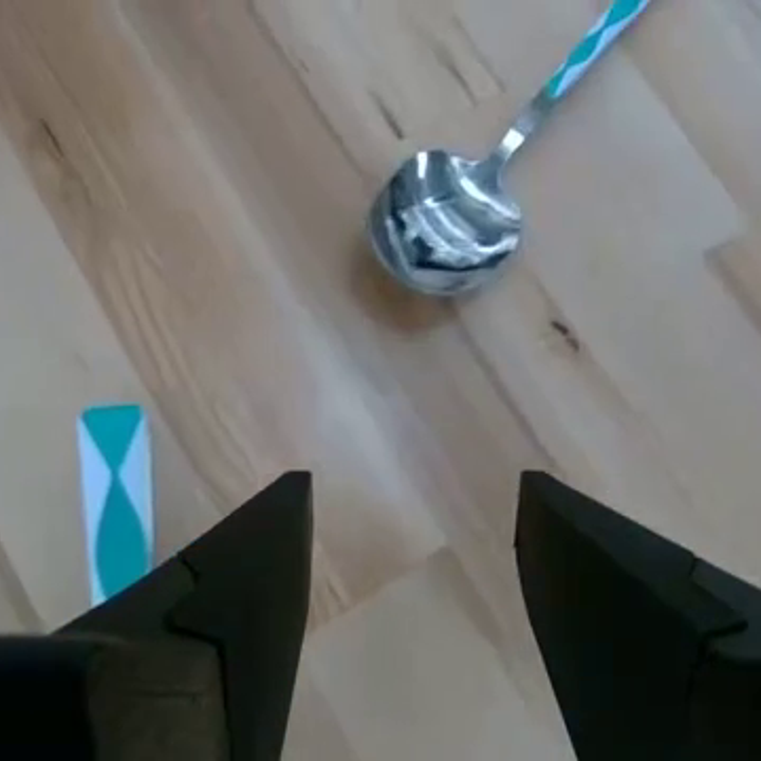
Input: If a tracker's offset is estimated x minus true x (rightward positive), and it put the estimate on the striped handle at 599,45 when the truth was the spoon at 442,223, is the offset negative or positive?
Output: Positive
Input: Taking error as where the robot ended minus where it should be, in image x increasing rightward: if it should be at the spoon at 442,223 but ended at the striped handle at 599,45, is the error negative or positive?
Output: Positive
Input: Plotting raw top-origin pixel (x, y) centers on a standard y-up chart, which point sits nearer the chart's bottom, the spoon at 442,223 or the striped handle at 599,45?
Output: The striped handle
